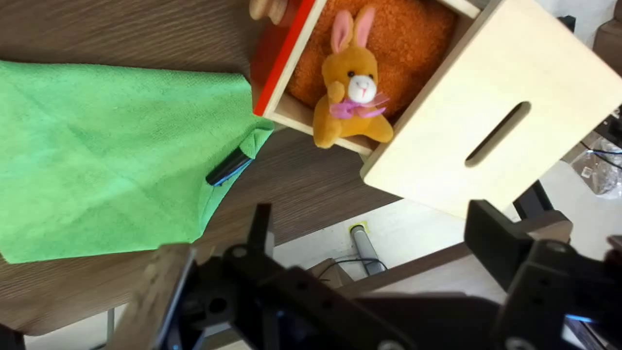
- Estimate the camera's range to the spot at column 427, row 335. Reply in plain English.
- Seen from the camera, the spot at column 427, row 335 lies at a depth of 0.084 meters.
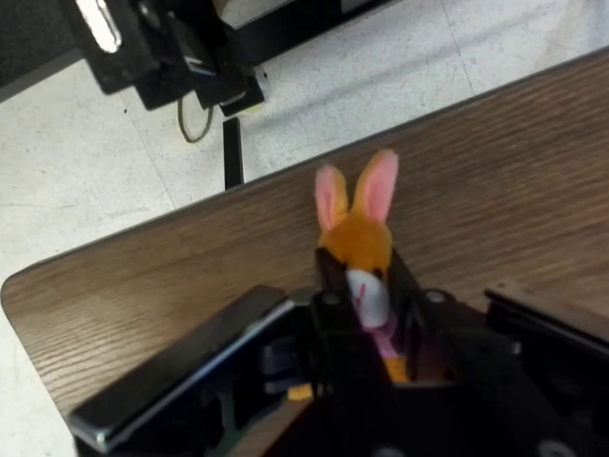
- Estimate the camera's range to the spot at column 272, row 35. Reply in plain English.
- Seen from the camera, the spot at column 272, row 35 lies at a depth of 0.728 meters.
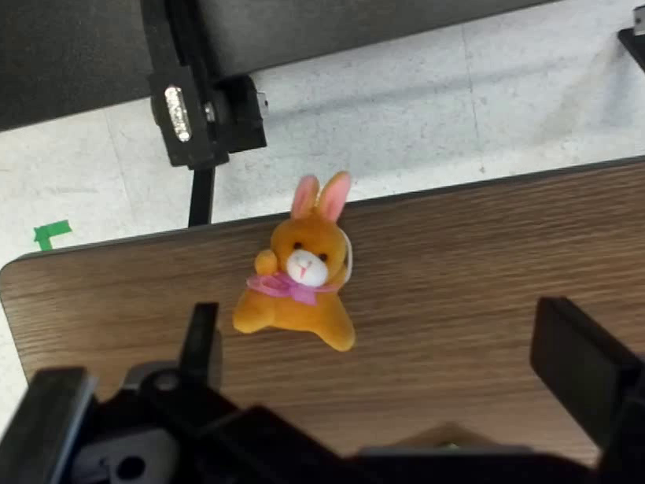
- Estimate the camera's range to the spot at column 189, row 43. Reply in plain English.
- Seen from the camera, the spot at column 189, row 43 lies at a depth of 0.221 meters.
